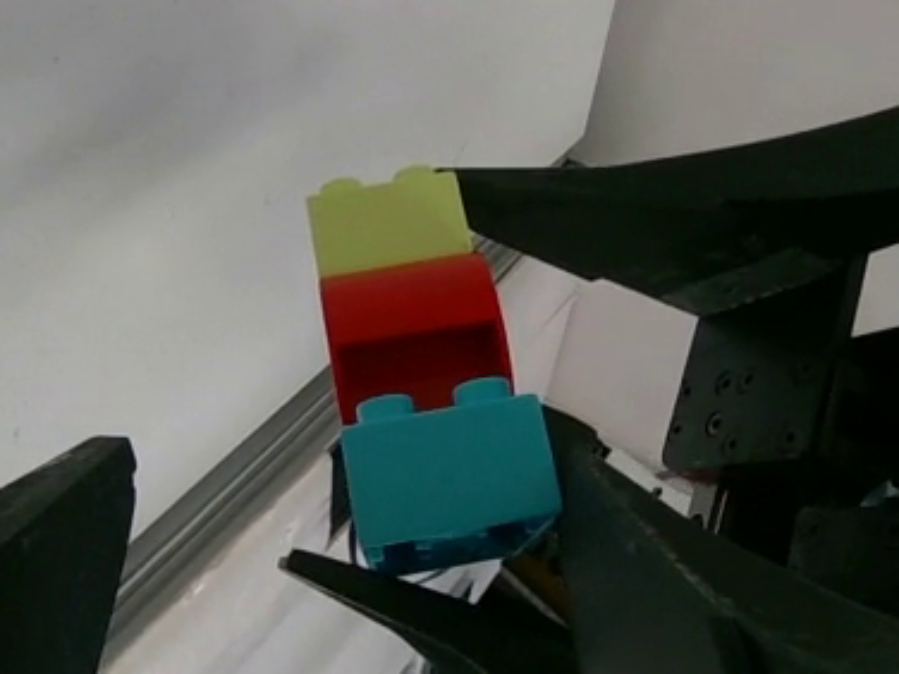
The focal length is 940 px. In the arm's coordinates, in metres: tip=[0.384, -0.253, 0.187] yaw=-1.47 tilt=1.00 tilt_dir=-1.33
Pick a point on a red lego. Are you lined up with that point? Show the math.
Red lego: at (414, 331)
Where the gripper would land if lowered vertically: (337, 462)
Gap right in the image ≈ 0.031 m
Gap up in the image ≈ 0.002 m
Image right, in the arm's axes = (cos(yaw), sin(yaw)) = (cos(-1.47), sin(-1.47)) = (0.101, -0.995)
Image up, in the arm's axes = (-sin(yaw), cos(yaw)) = (0.995, 0.101)
Move = gap right × image right + gap up × image up = 0.031 × (0.101, -0.995) + 0.002 × (0.995, 0.101) = (0.005, -0.031) m
Target = tip + move = (0.384, -0.253) + (0.005, -0.031) = (0.389, -0.284) m
Length of the move = √(0.005² + (-0.031)²) = 0.031 m
Lined up (within 0.02 m)? 0.031 ≥ 0.02, so no
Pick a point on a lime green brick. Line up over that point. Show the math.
Lime green brick: at (405, 218)
Where the gripper would land if lowered vertically: (337, 462)
Gap right in the image ≈ 0.058 m
Gap up in the image ≈ 0.003 m
Image right, in the arm's axes = (cos(yaw), sin(yaw)) = (cos(-1.47), sin(-1.47)) = (0.101, -0.995)
Image up, in the arm's axes = (-sin(yaw), cos(yaw)) = (0.995, 0.101)
Move = gap right × image right + gap up × image up = 0.058 × (0.101, -0.995) + 0.003 × (0.995, 0.101) = (0.009, -0.057) m
Target = tip + move = (0.384, -0.253) + (0.009, -0.057) = (0.393, -0.310) m
Length of the move = √(0.009² + (-0.057)²) = 0.058 m
Lined up already (within 0.02 m)? 0.058 ≥ 0.02, so no
